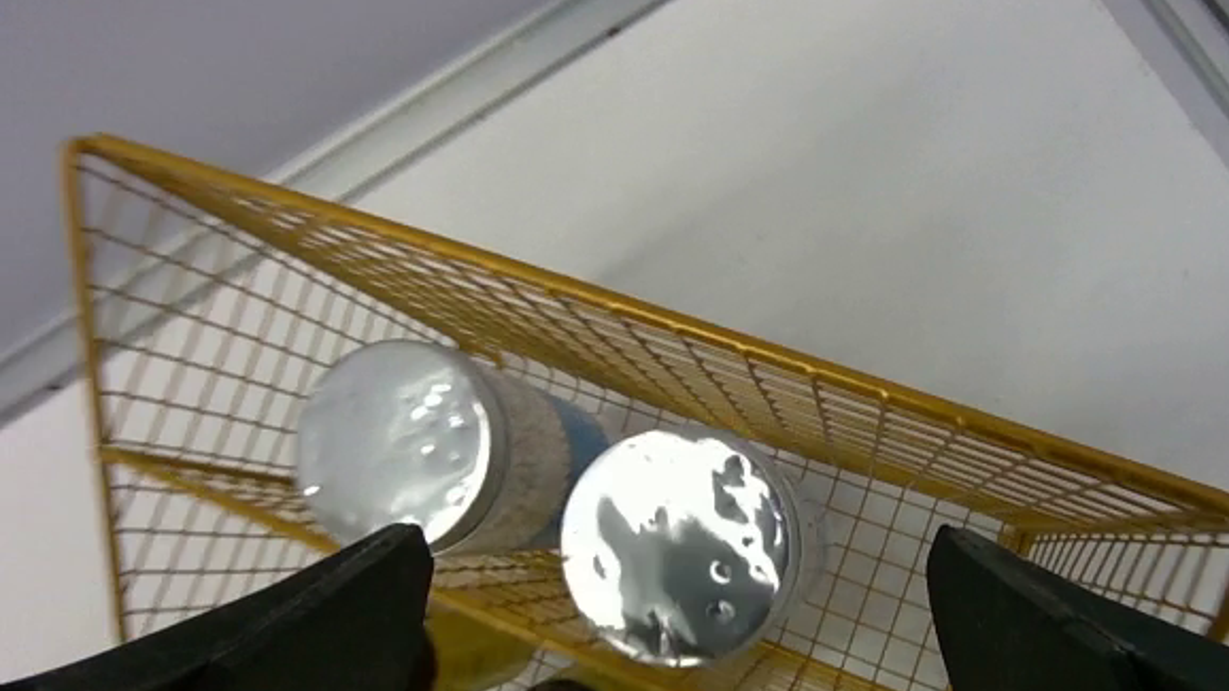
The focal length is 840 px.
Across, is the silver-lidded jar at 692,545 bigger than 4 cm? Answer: yes
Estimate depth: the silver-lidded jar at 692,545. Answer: 19.4 cm
